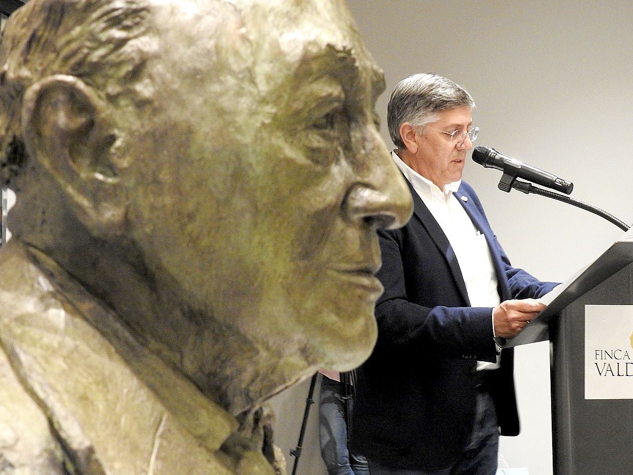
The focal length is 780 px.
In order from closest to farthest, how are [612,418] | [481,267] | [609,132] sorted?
[612,418], [481,267], [609,132]

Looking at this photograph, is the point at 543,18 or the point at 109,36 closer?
the point at 109,36

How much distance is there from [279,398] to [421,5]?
6.37 ft

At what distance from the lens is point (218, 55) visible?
2.27 ft

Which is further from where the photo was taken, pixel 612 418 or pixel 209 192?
pixel 612 418

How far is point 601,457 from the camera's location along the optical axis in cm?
139

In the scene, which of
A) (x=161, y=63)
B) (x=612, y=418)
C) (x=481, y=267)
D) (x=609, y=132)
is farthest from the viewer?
(x=609, y=132)

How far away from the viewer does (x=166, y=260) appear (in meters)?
0.72

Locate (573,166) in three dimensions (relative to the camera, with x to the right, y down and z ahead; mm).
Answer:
(1119, -310, 3411)

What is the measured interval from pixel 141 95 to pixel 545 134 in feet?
9.92

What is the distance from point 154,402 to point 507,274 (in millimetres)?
1682

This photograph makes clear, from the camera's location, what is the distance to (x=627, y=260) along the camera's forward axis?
136 cm

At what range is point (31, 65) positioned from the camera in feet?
2.32

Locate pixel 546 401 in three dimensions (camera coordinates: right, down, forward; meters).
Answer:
(1.02, 0.73, 3.48)

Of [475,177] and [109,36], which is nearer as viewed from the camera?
[109,36]

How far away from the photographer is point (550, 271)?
3.45 metres

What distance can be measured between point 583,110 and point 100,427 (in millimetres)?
3166

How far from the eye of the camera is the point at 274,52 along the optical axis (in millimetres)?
701

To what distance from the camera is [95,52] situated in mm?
688

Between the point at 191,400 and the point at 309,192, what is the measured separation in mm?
228

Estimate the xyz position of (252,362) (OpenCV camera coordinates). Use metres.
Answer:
(-0.06, 0.12, 0.77)

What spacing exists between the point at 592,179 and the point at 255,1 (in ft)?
9.70

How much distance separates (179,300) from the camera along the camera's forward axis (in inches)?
29.3
